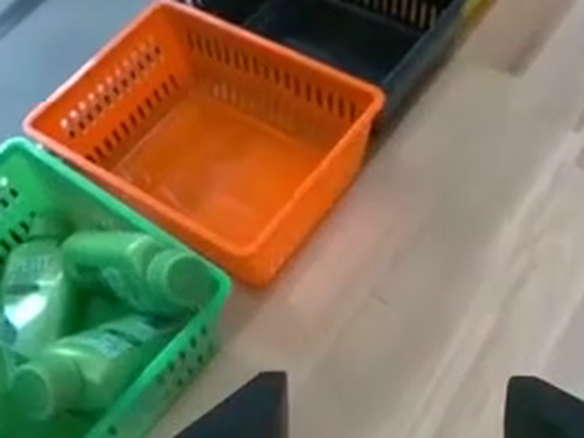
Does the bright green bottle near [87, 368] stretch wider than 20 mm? yes
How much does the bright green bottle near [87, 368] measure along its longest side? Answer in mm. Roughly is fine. roughly 65 mm
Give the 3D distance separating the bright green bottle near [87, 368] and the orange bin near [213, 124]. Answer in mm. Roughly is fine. roughly 195 mm
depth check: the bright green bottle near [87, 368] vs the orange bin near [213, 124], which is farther the orange bin
